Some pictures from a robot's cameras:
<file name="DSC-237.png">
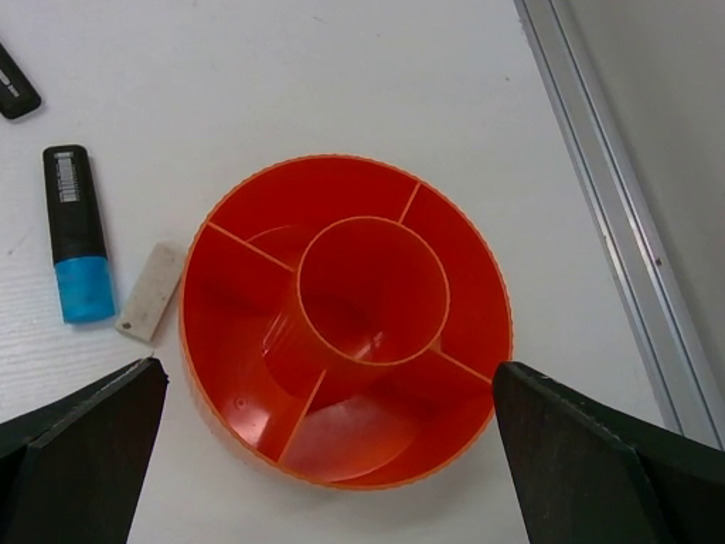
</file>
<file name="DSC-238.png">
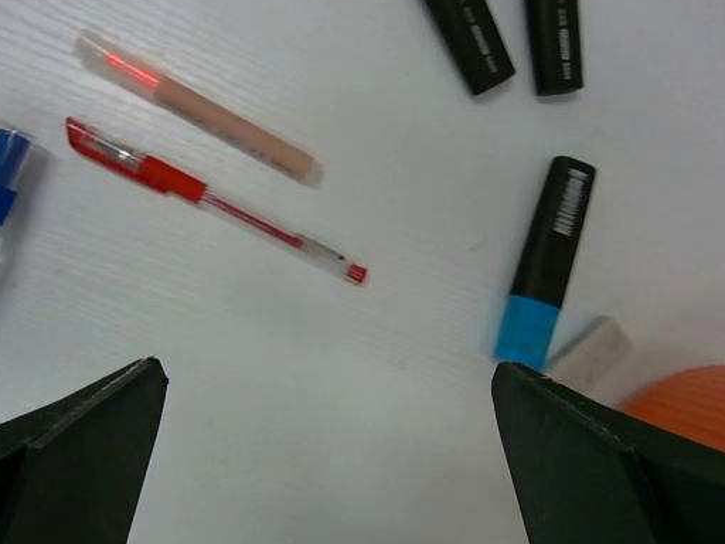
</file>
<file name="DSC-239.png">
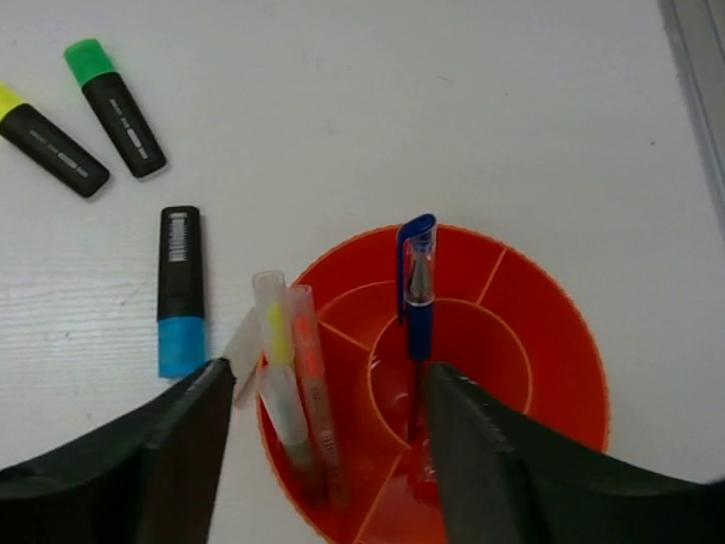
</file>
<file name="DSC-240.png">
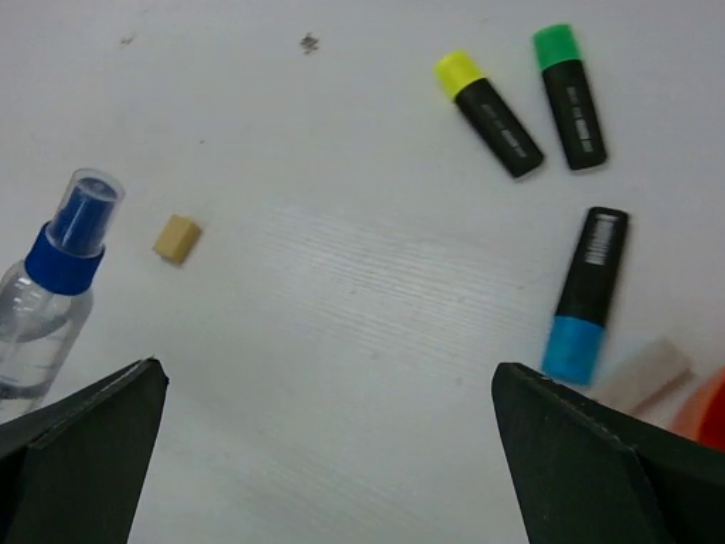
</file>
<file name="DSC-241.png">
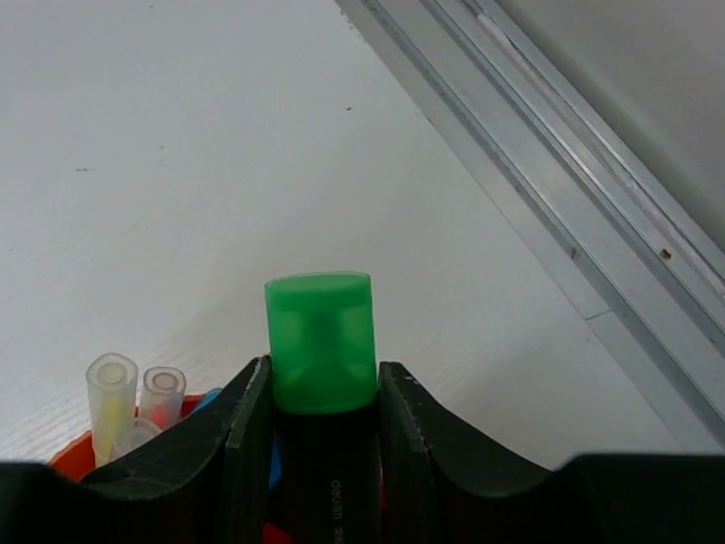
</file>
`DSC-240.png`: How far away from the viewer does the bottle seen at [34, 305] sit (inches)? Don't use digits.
seven inches
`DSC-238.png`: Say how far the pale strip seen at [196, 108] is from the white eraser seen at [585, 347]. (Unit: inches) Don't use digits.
nine inches
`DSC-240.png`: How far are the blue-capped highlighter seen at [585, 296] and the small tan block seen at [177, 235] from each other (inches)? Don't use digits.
eleven inches
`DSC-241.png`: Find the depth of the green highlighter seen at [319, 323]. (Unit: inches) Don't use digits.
five inches
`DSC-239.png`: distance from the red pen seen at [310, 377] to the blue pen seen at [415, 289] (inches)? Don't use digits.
three inches
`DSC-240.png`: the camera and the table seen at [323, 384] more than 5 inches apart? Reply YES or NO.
YES
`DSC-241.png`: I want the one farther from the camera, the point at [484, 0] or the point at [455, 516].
the point at [484, 0]
